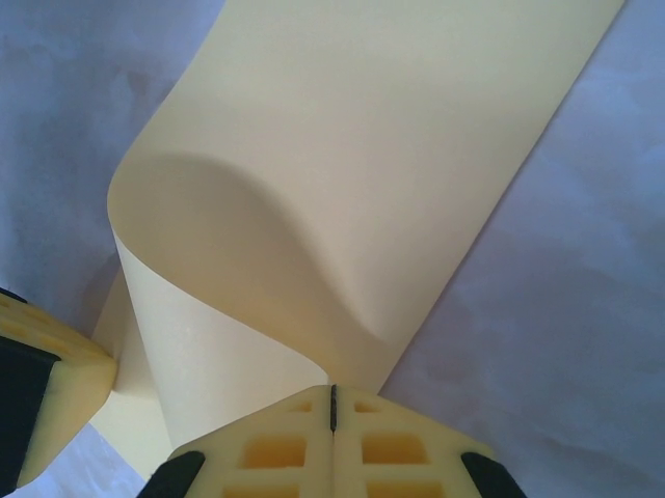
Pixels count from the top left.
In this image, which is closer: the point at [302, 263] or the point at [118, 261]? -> point at [302, 263]
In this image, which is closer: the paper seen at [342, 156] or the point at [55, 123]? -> paper seen at [342, 156]
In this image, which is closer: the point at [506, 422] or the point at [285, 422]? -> point at [285, 422]
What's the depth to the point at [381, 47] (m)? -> 0.101
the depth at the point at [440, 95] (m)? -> 0.096
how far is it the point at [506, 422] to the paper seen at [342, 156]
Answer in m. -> 0.076
